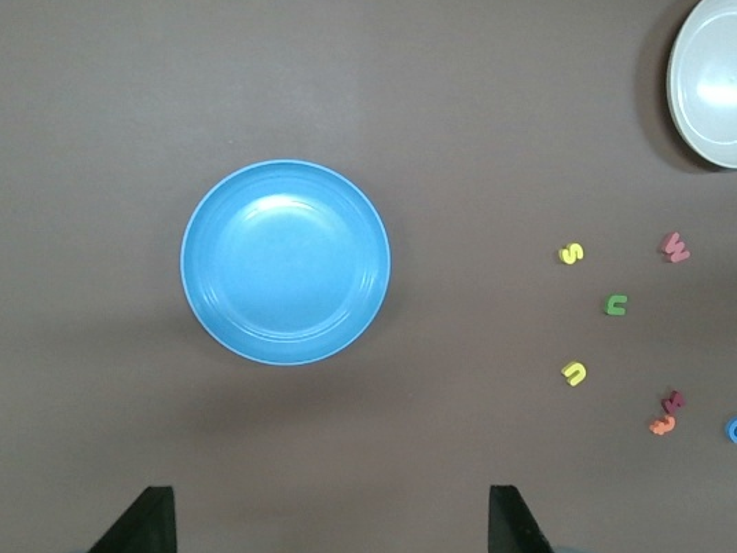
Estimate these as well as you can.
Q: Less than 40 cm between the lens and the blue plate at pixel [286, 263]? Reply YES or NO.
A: NO
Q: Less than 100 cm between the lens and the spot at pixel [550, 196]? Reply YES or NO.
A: YES
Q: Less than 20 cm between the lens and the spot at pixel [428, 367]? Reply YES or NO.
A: NO
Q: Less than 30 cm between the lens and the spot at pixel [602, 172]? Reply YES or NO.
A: NO
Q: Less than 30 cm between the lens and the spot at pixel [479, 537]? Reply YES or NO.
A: NO
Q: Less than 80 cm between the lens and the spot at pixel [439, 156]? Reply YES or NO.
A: YES
